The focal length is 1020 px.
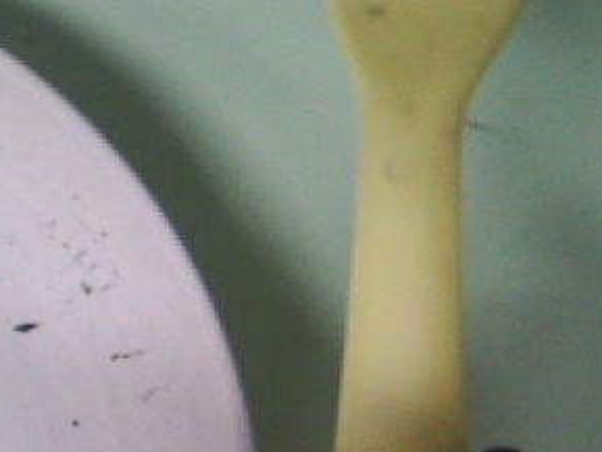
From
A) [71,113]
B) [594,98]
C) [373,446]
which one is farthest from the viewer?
[594,98]

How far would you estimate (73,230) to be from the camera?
191 mm

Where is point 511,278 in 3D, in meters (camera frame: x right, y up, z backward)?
(0.040, -0.010, -0.191)

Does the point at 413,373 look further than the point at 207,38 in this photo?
No

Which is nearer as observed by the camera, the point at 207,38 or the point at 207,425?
the point at 207,425

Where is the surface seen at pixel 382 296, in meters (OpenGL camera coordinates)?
(0.009, -0.008, -0.115)

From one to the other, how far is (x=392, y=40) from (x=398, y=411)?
4.5 centimetres

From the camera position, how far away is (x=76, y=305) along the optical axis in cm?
19.2

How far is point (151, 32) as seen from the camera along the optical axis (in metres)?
0.199

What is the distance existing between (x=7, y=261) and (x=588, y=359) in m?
0.109

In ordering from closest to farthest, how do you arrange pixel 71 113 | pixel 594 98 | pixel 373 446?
1. pixel 373 446
2. pixel 71 113
3. pixel 594 98

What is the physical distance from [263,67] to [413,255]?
0.090 m

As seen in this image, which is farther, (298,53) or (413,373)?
(298,53)

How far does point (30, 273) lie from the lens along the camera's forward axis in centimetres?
19.3

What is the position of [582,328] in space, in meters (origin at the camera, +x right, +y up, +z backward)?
(0.053, -0.019, -0.189)

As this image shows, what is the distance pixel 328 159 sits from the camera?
0.639 ft

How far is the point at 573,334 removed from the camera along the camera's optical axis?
0.189 m

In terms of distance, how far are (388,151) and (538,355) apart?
0.083 m

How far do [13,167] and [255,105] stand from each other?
45mm

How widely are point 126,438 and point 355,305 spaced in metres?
0.087

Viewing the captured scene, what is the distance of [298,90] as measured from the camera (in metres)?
0.196

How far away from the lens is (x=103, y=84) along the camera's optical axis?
0.198m

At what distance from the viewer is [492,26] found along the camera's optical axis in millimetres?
124
